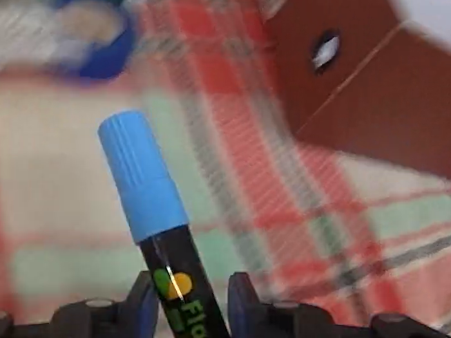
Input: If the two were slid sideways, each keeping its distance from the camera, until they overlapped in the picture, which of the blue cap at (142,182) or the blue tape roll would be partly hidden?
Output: the blue tape roll
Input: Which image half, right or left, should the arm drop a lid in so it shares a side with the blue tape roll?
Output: left
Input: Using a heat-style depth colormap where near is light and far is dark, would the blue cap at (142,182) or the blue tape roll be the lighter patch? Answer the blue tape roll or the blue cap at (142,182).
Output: the blue cap
